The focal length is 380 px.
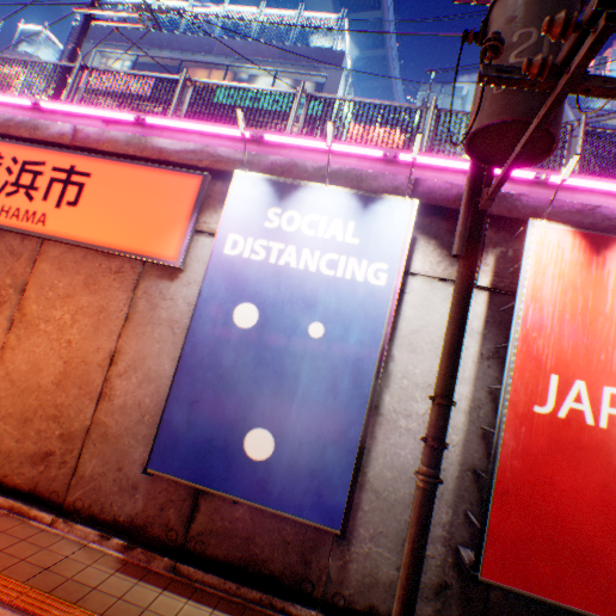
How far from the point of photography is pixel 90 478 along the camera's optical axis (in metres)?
5.86

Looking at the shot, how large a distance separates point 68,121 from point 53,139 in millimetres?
966

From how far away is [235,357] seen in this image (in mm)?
5191

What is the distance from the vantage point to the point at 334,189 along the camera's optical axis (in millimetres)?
5426

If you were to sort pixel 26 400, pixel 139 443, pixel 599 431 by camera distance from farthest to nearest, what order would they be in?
pixel 26 400 > pixel 139 443 > pixel 599 431

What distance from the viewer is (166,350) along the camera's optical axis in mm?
6070

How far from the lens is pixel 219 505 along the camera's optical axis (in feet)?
18.1

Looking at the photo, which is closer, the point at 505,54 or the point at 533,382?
the point at 505,54

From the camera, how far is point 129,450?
585cm

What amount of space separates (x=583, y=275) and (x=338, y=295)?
3.06 m

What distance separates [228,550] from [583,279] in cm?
591

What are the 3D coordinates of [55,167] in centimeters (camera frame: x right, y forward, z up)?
(-453, 684, 252)

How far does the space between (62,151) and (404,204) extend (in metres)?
6.15

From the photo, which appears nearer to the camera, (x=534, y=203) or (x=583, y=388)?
(x=583, y=388)

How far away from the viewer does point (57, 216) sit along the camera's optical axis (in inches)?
262

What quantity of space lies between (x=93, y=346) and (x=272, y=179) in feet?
12.9

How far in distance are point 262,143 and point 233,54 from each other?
17196 millimetres

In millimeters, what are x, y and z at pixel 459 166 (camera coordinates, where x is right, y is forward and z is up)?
(2416, 6048, 2266)

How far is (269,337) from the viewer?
17.0 ft

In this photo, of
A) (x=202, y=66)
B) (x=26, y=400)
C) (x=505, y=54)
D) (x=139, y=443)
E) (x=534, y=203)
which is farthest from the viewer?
(x=202, y=66)

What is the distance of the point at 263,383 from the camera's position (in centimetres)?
507

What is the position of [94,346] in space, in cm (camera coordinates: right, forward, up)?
(-346, 624, -63)

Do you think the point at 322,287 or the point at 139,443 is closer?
the point at 322,287
